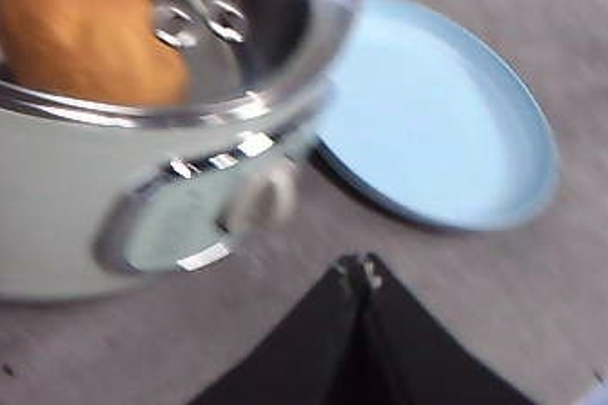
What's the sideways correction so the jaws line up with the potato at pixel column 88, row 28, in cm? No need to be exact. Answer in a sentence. Relative to the jaws, the side-to-side position of the potato at pixel column 88, row 28 is 11cm left.
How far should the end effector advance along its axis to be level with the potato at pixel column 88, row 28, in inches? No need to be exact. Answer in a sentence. Projected onto the approach axis, the distance from the fingertips to the potato at pixel column 88, row 28 comes to 8in.
